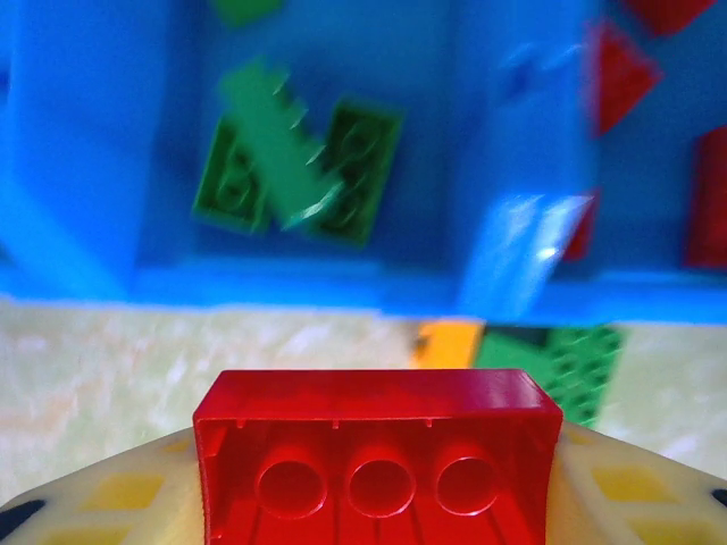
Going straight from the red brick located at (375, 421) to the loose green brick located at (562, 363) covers 155 millimetres.
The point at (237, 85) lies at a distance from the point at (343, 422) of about 147 millimetres.
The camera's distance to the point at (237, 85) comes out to 171 millimetres.
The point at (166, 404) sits 233 millimetres from the camera.
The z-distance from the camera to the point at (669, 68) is 215 millimetres.
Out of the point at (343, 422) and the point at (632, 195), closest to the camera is the point at (343, 422).
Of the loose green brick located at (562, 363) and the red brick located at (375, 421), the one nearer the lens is the red brick.
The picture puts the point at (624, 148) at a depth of 216 millimetres.
